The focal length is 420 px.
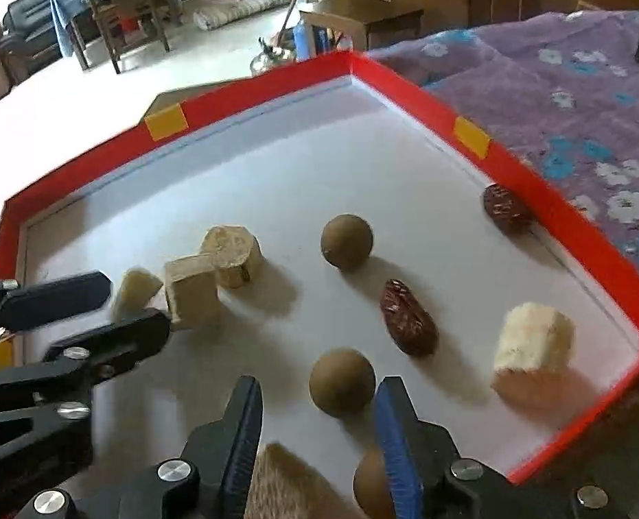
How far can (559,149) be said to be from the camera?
0.729 feet

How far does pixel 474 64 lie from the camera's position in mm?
299

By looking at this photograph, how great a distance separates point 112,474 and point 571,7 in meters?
1.492

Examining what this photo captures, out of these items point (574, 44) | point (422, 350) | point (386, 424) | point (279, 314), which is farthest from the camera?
point (574, 44)

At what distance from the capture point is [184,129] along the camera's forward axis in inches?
10.17

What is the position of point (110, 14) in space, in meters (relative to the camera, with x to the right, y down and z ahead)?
(-1.381, -1.670, 2.236)

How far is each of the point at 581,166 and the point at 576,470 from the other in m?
0.173

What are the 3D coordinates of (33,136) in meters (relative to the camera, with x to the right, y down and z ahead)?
(-1.754, -0.794, 2.108)

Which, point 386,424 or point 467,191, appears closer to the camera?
point 386,424

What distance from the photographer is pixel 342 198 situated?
209 millimetres

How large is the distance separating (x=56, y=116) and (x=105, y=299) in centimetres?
274.0

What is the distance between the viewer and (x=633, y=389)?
0.122m

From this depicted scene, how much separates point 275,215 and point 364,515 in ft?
0.465

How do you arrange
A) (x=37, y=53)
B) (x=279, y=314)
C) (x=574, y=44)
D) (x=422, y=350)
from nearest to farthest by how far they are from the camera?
(x=422, y=350) < (x=279, y=314) < (x=574, y=44) < (x=37, y=53)

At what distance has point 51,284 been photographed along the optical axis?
152 millimetres

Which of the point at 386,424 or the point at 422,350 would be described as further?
the point at 422,350

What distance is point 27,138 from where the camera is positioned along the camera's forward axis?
83.17 inches

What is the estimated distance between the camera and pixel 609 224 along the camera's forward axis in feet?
0.600

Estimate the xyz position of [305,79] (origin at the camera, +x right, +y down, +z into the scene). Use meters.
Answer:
(-0.010, -0.125, 0.273)

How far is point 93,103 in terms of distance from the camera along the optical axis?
218.2cm

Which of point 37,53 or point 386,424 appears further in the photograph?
point 37,53

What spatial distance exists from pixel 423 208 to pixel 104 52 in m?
3.558

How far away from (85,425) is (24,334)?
136 mm
